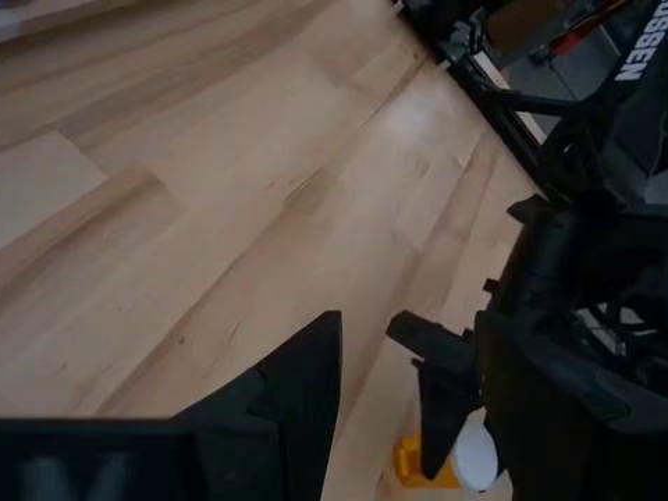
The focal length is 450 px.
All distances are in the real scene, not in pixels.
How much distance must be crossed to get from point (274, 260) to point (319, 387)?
284 mm

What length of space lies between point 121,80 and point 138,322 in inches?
7.03

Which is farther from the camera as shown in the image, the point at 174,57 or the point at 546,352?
the point at 174,57

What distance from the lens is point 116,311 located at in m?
0.278

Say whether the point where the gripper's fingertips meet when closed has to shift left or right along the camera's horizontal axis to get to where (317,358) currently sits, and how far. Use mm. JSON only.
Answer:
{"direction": "left", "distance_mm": 22}

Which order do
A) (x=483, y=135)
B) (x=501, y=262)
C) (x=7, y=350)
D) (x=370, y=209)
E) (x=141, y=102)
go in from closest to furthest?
(x=7, y=350), (x=141, y=102), (x=370, y=209), (x=501, y=262), (x=483, y=135)

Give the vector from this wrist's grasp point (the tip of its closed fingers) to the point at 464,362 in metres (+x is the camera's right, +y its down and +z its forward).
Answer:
(0.062, 0.050, 0.167)

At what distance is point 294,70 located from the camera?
0.462 m

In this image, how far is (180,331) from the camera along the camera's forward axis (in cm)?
29.5

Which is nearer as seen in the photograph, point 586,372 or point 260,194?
point 586,372

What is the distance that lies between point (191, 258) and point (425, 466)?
8.62 inches

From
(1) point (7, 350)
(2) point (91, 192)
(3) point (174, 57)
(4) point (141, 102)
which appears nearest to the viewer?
(1) point (7, 350)

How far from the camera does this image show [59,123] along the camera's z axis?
0.299 m

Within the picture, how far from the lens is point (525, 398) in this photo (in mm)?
77

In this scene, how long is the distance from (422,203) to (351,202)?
0.112 metres

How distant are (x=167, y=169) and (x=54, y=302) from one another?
0.389 feet

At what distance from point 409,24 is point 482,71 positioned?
14.9 cm

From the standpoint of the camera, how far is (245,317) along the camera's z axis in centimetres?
32.5

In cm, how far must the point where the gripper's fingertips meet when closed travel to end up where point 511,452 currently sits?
3.5

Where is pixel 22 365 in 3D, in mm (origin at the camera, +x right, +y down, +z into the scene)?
(-158, 59, 242)

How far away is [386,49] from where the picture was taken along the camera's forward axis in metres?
0.599

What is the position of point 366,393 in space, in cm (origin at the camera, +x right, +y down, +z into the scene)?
(2.7, 11.6, 36.4)

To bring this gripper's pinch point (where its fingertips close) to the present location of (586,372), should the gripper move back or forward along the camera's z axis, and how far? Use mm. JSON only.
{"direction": "back", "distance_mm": 37}

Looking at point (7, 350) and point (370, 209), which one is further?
point (370, 209)

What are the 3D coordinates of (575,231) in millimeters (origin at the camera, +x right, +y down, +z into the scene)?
(166, -13, 296)

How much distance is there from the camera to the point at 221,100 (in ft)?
1.272

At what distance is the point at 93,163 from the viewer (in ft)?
0.994
